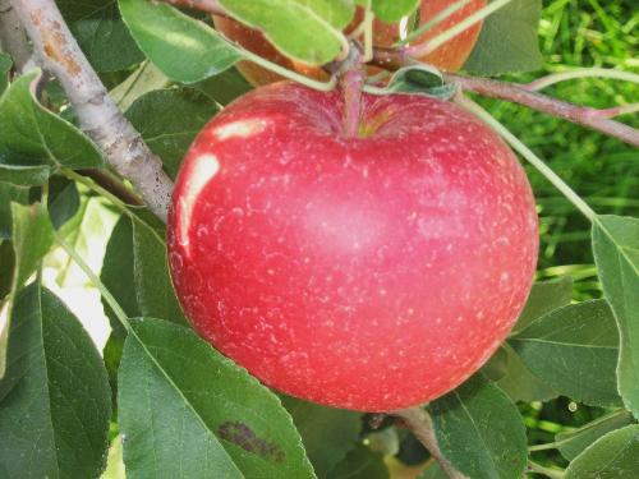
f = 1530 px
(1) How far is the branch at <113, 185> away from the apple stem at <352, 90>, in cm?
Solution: The branch at <113, 185> and the apple stem at <352, 90> sit about 9.6 cm from each other.
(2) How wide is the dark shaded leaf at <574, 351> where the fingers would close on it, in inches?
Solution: Side to side, the width of the dark shaded leaf at <574, 351> is about 1.2 in.
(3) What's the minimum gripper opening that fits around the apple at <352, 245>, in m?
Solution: From the image, the width of the apple at <352, 245> is estimated at 0.072 m.
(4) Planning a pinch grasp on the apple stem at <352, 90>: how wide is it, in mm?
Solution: The true width of the apple stem at <352, 90> is 5 mm.
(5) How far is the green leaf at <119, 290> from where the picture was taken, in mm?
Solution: The camera sees the green leaf at <119, 290> at a depth of 415 mm.
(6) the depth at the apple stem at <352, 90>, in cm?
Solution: Looking through the camera, the apple stem at <352, 90> is about 30.7 cm away.
